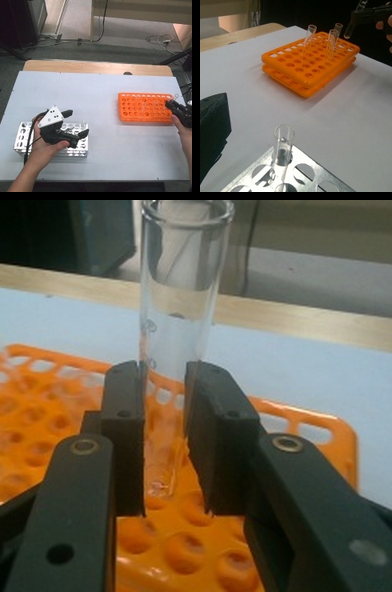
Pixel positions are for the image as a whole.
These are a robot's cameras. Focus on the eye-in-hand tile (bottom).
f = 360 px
Question: Depth reading at the point at (327,362), in millimeters?
Answer: ~336 mm

Question: At what distance from the camera does the orange rack at (345,452) appear, in millimeters?
Answer: ~200 mm

Question: Need the farther of the point at (316,313) and the point at (221,406) from the camera.
Answer: The point at (316,313)

Question: Depth of the point at (294,377) from the viewer, in millimeters?
Answer: ~318 mm

